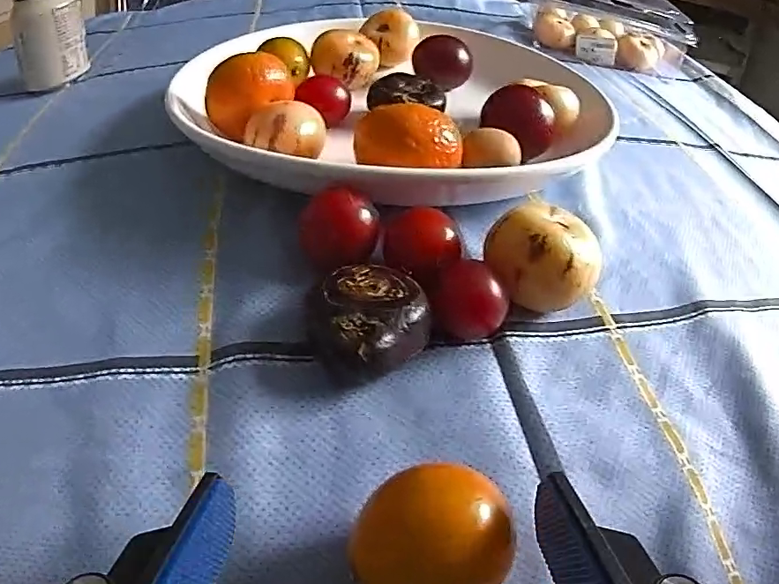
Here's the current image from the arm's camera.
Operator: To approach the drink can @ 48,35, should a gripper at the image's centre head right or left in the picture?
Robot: left
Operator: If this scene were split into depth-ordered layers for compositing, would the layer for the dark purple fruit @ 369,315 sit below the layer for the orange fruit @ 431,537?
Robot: yes
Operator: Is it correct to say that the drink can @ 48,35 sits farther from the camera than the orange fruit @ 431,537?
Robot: yes
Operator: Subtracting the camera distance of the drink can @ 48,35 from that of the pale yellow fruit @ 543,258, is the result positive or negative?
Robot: negative
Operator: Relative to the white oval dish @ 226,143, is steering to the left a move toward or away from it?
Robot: toward
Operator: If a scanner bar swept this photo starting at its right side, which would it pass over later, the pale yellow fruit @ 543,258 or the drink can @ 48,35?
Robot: the drink can
